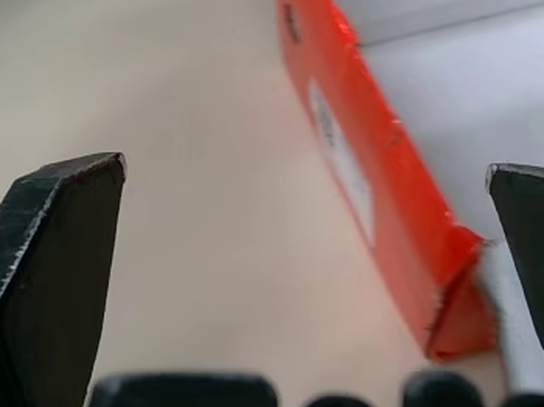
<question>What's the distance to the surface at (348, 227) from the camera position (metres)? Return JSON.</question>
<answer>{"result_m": 0.231}</answer>
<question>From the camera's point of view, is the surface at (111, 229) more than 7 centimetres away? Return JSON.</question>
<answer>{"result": true}</answer>
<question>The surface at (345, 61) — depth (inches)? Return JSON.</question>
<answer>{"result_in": 7.7}</answer>
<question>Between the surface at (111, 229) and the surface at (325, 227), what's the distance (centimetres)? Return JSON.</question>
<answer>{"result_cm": 14.4}</answer>
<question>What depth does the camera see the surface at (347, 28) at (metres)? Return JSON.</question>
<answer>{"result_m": 0.190}</answer>
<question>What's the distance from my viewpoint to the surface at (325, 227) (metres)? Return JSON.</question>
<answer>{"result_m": 0.231}</answer>
